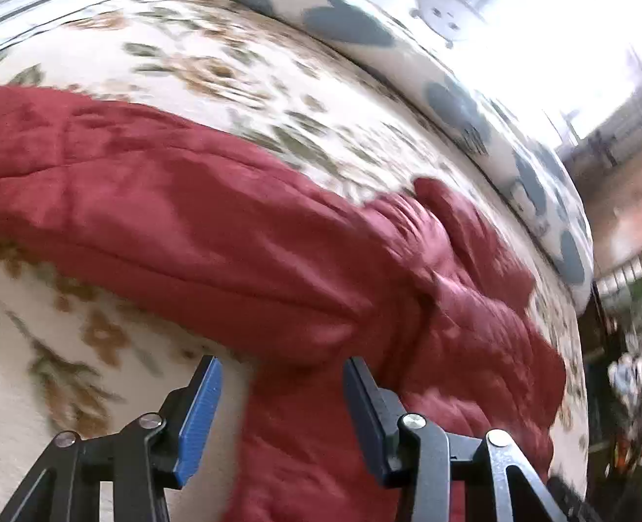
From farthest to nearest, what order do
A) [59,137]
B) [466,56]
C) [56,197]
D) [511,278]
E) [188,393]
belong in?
1. [466,56]
2. [511,278]
3. [59,137]
4. [56,197]
5. [188,393]

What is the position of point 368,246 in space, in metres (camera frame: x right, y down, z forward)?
(0.028, -0.009, 0.173)

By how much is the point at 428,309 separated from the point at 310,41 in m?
0.68

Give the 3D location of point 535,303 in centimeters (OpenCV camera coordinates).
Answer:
(50.5, 8.5, 57.0)

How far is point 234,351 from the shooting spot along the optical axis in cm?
17.5

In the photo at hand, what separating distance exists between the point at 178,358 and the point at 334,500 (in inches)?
4.68

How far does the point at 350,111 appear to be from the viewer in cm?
44.8

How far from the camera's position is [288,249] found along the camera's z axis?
15.1cm

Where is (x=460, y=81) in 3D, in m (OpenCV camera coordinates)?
(0.400, -0.498, 0.665)

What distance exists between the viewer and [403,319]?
174mm

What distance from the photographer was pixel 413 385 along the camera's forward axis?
0.17 meters

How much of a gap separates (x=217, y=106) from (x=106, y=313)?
0.24 meters

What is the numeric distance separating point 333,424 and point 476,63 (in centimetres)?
138.7

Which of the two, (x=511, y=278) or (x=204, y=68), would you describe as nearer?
(x=204, y=68)

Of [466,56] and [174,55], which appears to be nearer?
[174,55]

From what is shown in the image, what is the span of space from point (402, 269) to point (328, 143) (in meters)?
0.23

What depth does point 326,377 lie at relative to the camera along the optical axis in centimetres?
15.7

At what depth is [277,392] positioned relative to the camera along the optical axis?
153mm

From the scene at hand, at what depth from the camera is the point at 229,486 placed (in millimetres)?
127

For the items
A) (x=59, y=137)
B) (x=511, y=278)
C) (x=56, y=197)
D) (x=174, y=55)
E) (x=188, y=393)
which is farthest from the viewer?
(x=511, y=278)

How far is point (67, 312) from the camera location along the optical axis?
123 mm

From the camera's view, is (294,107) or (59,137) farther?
(294,107)

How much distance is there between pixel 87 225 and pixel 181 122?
12.6 cm
